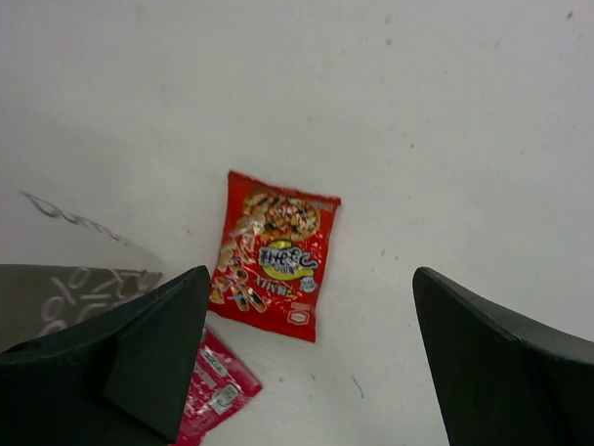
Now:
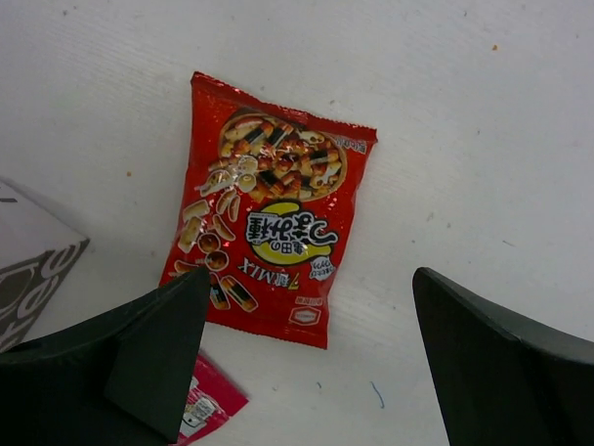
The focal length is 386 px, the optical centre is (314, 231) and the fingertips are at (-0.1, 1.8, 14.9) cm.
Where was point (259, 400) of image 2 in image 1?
[270, 387]
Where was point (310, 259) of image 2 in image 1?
[300, 278]
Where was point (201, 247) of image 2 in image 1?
[231, 268]
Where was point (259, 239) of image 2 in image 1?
[266, 263]
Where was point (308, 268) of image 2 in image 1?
[298, 283]
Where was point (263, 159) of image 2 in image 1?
[268, 215]
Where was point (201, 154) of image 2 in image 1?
[232, 213]
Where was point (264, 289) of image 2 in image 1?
[270, 296]
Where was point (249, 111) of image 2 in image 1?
[260, 189]
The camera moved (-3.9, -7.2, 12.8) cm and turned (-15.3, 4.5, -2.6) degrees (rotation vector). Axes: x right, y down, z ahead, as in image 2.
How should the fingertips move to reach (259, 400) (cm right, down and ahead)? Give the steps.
Match in image 1: (270, 387)
Lens distortion: small
Without the rotation = (270, 387) rotated by (15.3, -4.5, 2.6) degrees = (238, 275)
Parallax in y = 275 - 400 = -125 px
Pixels from centre = 275 - 231 = 44 px
Depth = (focal length * move down - pixels from centre * move ahead) / parallax = (386 * (-7.2) - 44 * 12.8) / (-125) = (-2779.2 - 563.2) / (-125) = -3342.4 / (-125) = 26.7 cm
Right of the camera = (x - centre x) * depth / focal length = (259 - 314) * 26.7 / 386 = -3.8 cm
Down from the camera = (y - centre y) * depth / focal length = (400 - 231) * 26.7 / 386 = 11.7 cm
From the fingertips = (right, down, depth) - fingertips = (-3.8, 11.7, 26.7) - (-0.1, 1.8, 14.9) = (-3.7, 9.9, 11.8) cm
Between the fingers? no
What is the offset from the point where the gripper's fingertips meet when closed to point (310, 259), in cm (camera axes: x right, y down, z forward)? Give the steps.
Match in image 1: (300, 278)
Lens distortion: small
Without the rotation = (300, 278) rotated by (15.3, -4.5, 2.6) degrees = (269, 173)
Parallax in y = 173 - 259 = -86 px
Pixels from centre = 173 - 231 = -58 px
Depth = (focal length * move down - pixels from centre * move ahead) / parallax = (386 * (-7.2) - (-58) * 12.8) / (-86) = (-2779.2 - (-742.4)) / (-86) = -2036.8 / (-86) = 23.7 cm
Right of the camera = (x - centre x) * depth / focal length = (310 - 314) * 23.7 / 386 = -0.2 cm
Down from the camera = (y - centre y) * depth / focal length = (259 - 231) * 23.7 / 386 = 1.7 cm
From the fingertips = (right, down, depth) - fingertips = (-0.2, 1.7, 23.7) - (-0.1, 1.8, 14.9) = (-0.1, -0.1, 8.8) cm
Between the fingers? no
